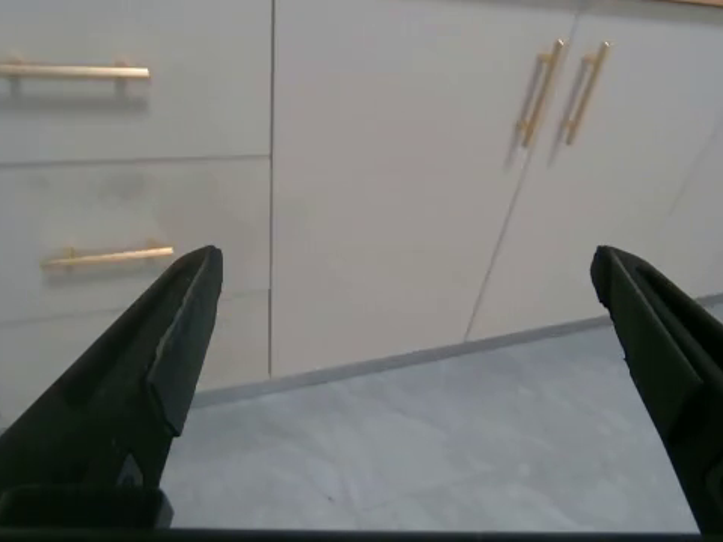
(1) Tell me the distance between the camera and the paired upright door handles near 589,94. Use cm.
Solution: 70.8 cm
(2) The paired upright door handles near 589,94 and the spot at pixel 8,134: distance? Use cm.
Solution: 73.6 cm
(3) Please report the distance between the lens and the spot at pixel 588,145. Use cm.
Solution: 79.5 cm
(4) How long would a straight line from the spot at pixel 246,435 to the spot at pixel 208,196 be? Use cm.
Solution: 51.2 cm
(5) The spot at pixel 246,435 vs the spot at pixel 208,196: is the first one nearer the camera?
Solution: no
